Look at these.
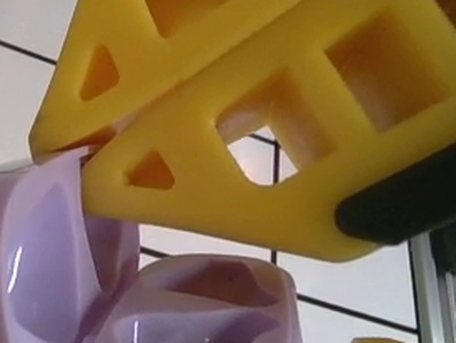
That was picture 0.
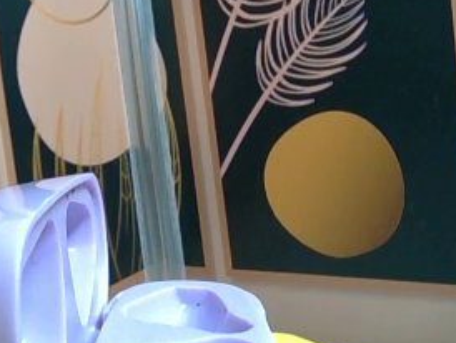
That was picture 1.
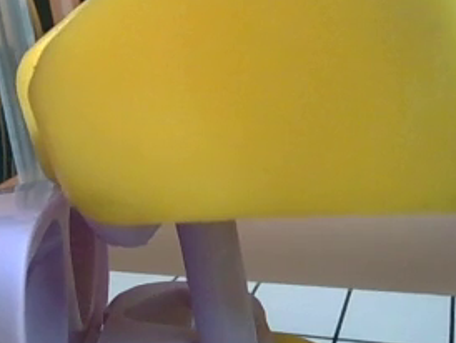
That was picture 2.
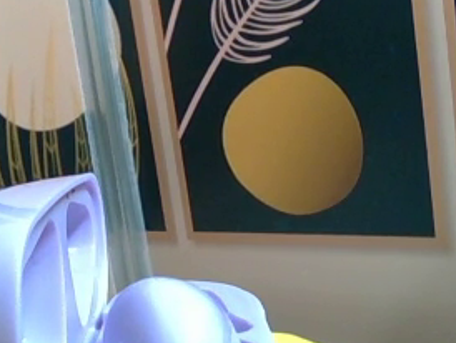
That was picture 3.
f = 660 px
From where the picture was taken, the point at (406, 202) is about 76 centimetres away.
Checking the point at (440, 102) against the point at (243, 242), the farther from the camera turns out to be the point at (243, 242).
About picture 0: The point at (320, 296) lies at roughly 39 centimetres from the camera.
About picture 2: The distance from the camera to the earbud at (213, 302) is 7 centimetres.
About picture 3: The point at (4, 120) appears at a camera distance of 75 centimetres.
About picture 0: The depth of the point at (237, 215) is 7 centimetres.
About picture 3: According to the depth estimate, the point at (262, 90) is 80 centimetres from the camera.
